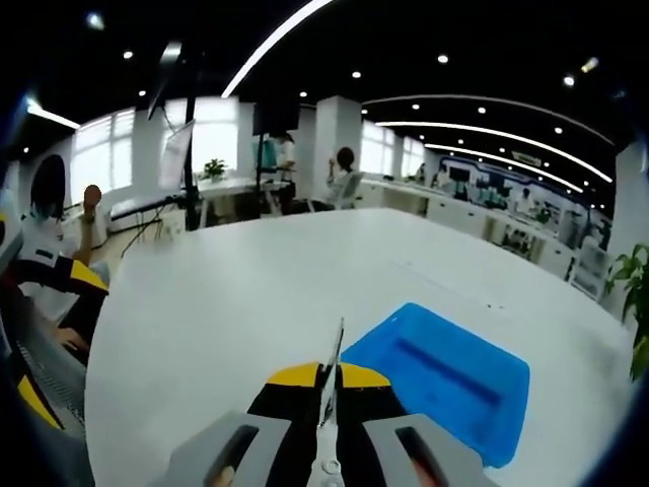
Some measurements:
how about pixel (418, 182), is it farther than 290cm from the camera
yes
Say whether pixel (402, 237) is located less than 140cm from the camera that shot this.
yes
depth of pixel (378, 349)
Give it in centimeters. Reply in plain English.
From the lens, pixel (378, 349) is about 19.9cm away.
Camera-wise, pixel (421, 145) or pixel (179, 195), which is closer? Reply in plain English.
Out of pixel (421, 145) and pixel (179, 195), closest to the camera is pixel (179, 195).
